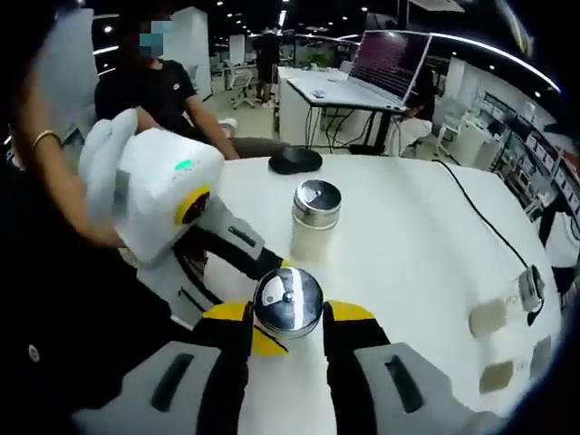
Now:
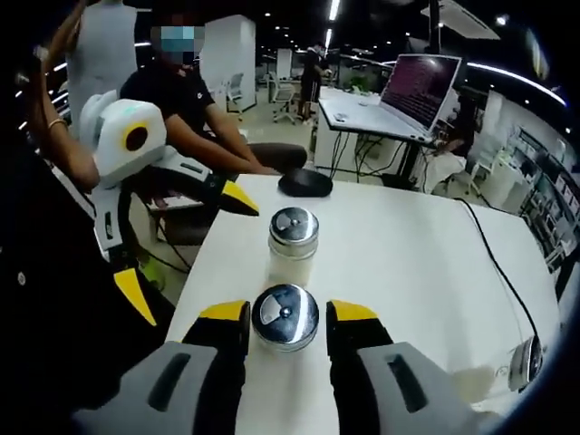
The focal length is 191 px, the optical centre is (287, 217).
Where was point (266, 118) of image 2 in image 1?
[225, 106]
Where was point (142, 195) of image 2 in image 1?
moved
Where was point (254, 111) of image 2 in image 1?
[211, 102]
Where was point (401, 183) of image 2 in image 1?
[373, 151]
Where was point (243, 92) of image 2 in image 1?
[199, 84]
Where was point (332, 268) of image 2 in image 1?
[344, 236]
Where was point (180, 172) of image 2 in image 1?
moved
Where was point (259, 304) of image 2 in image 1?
moved
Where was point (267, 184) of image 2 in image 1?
[257, 165]
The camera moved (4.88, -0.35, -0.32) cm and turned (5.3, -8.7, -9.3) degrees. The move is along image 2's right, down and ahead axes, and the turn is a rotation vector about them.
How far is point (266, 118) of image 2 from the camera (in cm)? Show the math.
Same point in image 1: (225, 106)
Lens distortion: too large to triangulate
Depth ≈ 346.1 cm
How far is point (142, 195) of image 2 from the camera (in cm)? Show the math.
Same point in image 1: it moved, so can't triangulate
Depth ≈ 16.4 cm
